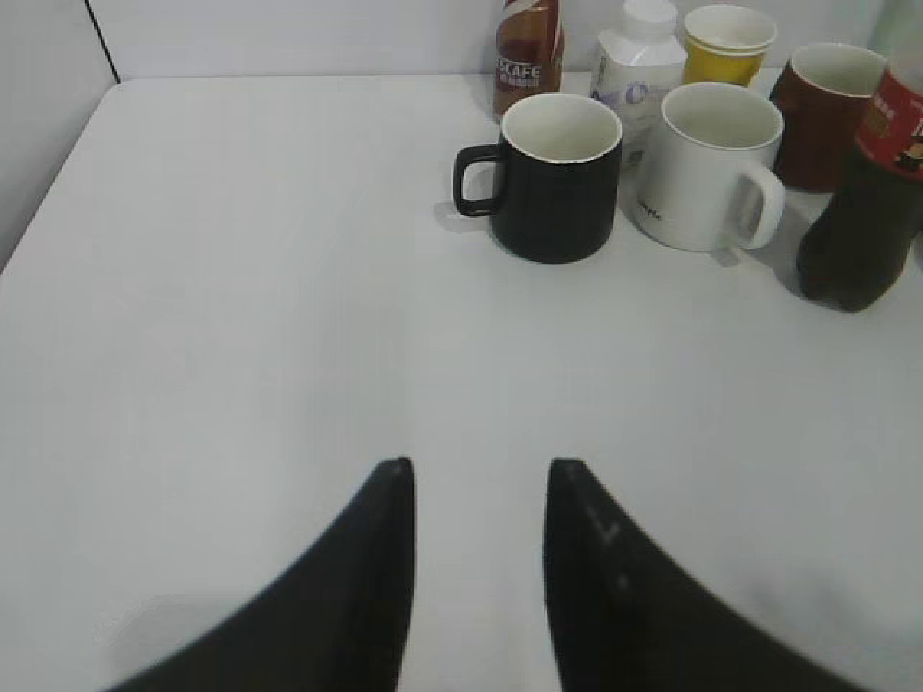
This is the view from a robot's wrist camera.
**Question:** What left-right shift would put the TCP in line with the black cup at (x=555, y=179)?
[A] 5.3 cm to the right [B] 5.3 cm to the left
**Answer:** [A] 5.3 cm to the right

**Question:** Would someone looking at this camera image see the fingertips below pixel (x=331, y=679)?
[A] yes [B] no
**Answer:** [B] no

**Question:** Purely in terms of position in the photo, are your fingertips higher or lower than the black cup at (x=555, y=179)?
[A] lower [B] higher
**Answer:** [A] lower

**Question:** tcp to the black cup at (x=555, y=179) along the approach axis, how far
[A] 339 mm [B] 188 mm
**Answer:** [A] 339 mm

